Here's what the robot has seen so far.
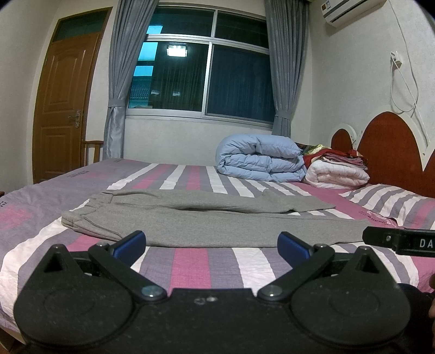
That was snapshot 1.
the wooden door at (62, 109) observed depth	1603 millimetres.
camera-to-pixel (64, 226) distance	358 millimetres.
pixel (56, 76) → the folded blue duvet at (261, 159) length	2304 millimetres.
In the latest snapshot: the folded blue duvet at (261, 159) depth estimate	1143 millimetres.
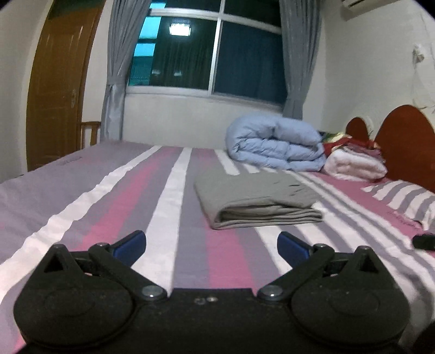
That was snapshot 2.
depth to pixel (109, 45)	1307 millimetres.
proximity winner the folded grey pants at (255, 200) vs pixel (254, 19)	The folded grey pants at (255, 200).
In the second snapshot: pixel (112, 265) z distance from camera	72 millimetres.
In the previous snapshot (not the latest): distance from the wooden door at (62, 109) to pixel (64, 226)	1995 millimetres.
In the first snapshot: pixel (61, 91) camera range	1554 millimetres.
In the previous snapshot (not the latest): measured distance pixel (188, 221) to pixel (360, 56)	1860 millimetres.
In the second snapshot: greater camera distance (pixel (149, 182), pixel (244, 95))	Pixel (244, 95).
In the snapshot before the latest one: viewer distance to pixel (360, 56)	1110 millimetres.
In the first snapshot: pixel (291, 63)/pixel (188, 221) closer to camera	Pixel (188, 221).
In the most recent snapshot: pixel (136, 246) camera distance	118 millimetres.
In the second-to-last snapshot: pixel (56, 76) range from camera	1495 millimetres.
